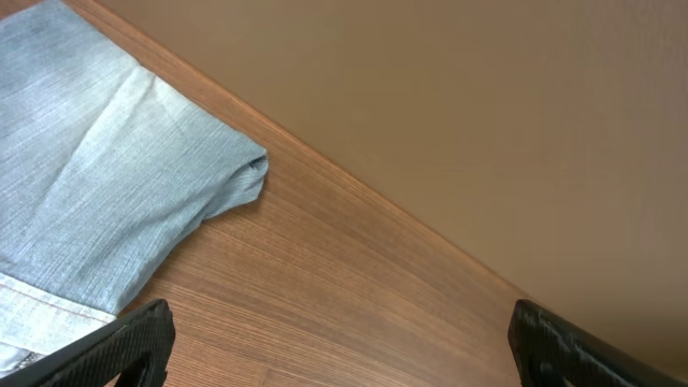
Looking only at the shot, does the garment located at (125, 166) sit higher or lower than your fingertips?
higher
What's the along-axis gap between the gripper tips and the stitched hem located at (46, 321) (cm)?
9.8 centimetres
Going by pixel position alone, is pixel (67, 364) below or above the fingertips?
below
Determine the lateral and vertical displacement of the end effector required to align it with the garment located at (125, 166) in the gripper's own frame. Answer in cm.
19.7 centimetres to the left and 4.2 centimetres down
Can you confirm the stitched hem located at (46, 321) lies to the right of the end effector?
no
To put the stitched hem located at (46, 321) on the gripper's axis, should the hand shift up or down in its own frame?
down
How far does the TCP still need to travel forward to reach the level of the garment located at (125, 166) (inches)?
8.6 inches
